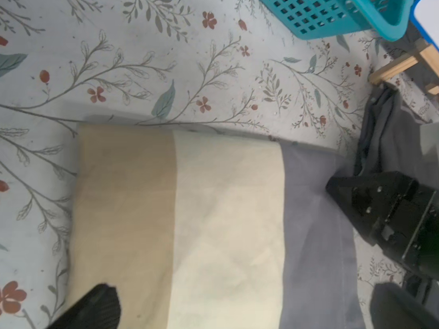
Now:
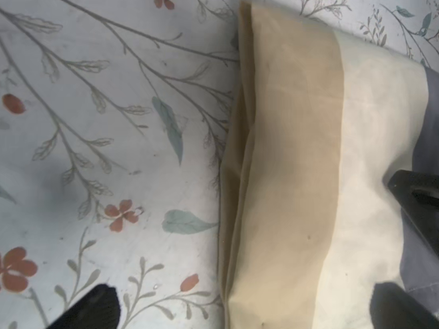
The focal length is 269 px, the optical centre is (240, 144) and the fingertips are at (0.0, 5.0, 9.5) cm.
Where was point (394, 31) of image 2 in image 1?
[286, 75]
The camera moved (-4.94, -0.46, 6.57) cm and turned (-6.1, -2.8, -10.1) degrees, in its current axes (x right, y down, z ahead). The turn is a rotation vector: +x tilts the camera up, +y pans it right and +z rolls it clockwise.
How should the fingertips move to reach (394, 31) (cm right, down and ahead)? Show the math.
Match in image 1: (286, 75)
Lens distortion: small
Without the rotation = (286, 75) rotated by (6.1, 2.8, 10.1) degrees = (316, 54)
Disparity in x = 316 - 394 = -78 px
Pixels from centre = 316 - 240 = 76 px
Depth = (focal length · move right - pixels from centre · move ahead) / disparity = (269 · (-4.94) - 76 · 6.57) / (-78) = (-1328.86 - 499.32) / (-78) = -1828.18 / (-78) = 23.4 cm
Right of the camera ≈ 13.4 cm
Down from the camera ≈ -9.2 cm
Offset = (right, down, depth) - fingertips = (13.4, -9.2, 23.4) - (0.0, 5.0, 9.5) = (13.4, -14.2, 13.9) cm
Is that point where the fingertips would close? no
